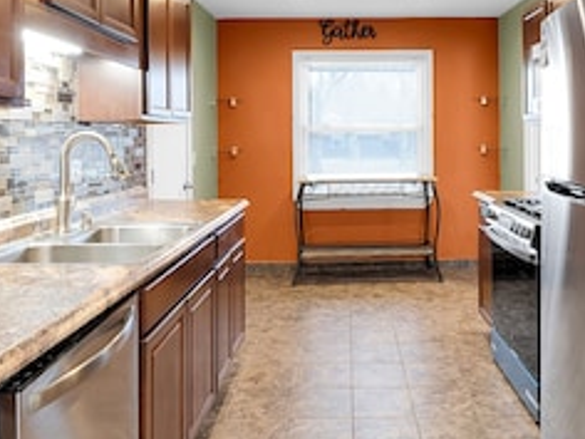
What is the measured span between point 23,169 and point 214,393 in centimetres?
121

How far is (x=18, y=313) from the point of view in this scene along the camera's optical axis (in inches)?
58.9

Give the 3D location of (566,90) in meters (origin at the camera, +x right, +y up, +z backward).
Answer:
(0.80, 0.37, -1.74)

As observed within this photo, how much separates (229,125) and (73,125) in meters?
2.88

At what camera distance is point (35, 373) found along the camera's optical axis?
1.37m

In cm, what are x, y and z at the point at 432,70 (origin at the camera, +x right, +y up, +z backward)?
(130, 137, -564)

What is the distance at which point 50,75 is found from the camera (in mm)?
2861

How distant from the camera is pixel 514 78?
4.99 m

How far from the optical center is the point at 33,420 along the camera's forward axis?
1.34 meters

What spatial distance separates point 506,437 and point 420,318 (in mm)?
1704

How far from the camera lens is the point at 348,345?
3932 mm

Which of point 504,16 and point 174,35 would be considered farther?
point 504,16

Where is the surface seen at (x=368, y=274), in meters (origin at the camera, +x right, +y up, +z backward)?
(0.70, -0.45, -5.64)

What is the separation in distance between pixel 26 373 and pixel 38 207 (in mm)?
1614

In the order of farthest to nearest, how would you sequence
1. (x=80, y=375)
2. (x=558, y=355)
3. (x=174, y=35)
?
(x=174, y=35) > (x=558, y=355) > (x=80, y=375)

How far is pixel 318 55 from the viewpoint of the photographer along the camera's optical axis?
5765mm

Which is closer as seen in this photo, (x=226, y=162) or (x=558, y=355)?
(x=558, y=355)

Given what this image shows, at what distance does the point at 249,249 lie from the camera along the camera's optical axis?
5.98 meters

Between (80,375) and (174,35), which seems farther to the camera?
(174,35)

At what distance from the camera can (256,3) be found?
509 centimetres

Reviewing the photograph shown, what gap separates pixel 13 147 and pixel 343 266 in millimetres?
3643

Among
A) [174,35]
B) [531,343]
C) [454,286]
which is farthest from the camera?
[454,286]

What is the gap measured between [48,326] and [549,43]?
157 cm
